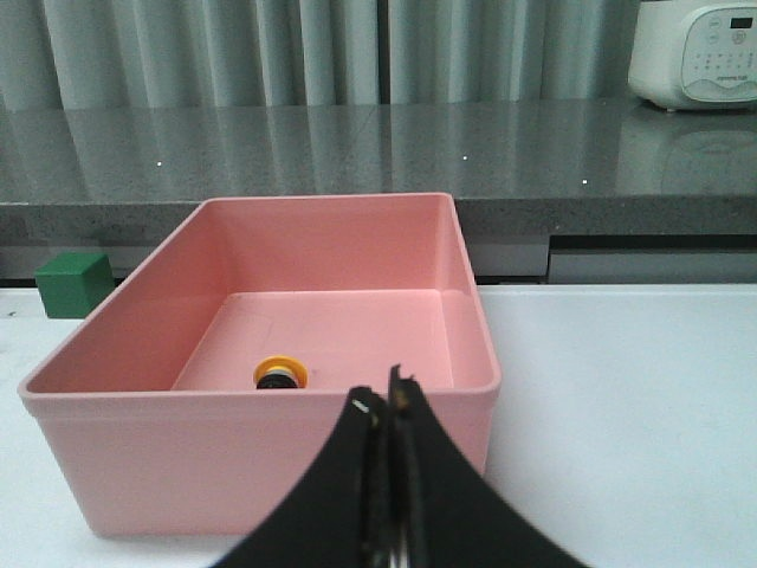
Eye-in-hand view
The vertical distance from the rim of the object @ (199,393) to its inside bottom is 100 mm.
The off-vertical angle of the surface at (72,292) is 1°.
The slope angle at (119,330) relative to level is 87°.
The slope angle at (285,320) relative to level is 1°.
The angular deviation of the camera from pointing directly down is 64°.
